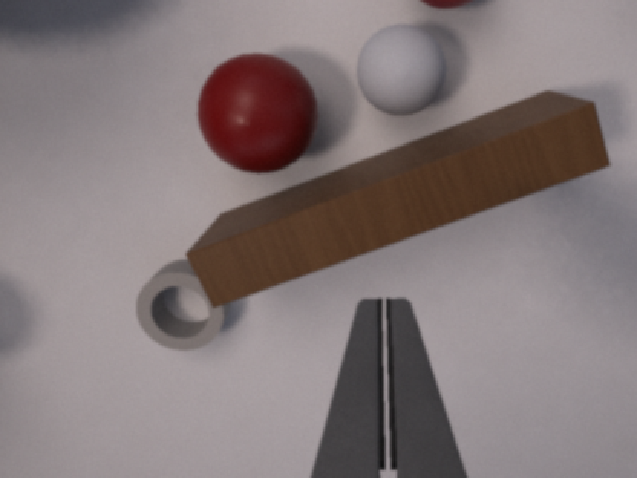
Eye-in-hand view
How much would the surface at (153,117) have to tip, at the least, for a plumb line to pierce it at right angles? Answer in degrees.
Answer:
0
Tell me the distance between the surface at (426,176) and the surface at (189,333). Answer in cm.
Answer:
17
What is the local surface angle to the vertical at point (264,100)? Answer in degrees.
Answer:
65
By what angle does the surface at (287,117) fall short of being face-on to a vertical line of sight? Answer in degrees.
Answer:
37
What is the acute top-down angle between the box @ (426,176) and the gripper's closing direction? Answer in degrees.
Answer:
19
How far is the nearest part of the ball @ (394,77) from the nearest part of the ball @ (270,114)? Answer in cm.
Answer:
2
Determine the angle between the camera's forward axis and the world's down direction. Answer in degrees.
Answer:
21
